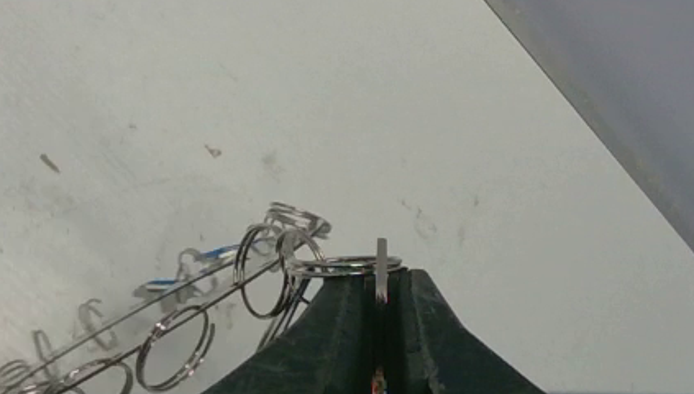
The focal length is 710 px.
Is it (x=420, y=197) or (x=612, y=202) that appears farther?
(x=612, y=202)

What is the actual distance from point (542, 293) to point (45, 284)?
359 millimetres

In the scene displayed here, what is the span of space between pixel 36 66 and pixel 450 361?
37.1 centimetres

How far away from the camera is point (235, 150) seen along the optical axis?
448 millimetres

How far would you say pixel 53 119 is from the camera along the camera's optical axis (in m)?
0.40

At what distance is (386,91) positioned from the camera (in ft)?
1.71

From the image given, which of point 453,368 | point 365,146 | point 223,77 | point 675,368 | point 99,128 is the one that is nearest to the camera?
point 453,368

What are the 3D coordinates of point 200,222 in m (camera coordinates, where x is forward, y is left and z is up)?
(0.425, 0.085, -0.015)

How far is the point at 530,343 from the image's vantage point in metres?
0.54

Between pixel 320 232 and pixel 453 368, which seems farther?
pixel 320 232

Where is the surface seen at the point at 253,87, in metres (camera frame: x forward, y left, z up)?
(0.465, 0.060, 0.071)

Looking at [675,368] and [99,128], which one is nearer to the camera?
[99,128]

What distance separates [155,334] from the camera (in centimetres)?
39.6

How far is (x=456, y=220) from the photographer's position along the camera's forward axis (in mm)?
527

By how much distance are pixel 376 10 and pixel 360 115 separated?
0.09m

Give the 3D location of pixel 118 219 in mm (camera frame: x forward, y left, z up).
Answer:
(401, 125, -12)

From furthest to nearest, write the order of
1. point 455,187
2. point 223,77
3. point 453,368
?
point 455,187, point 223,77, point 453,368

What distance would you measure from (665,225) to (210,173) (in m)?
0.44

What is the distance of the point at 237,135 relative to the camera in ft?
1.48

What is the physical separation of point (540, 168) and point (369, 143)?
0.17 m

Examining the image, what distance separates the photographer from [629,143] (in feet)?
2.19

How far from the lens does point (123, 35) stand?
0.43 m

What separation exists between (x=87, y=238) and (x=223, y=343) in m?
0.10
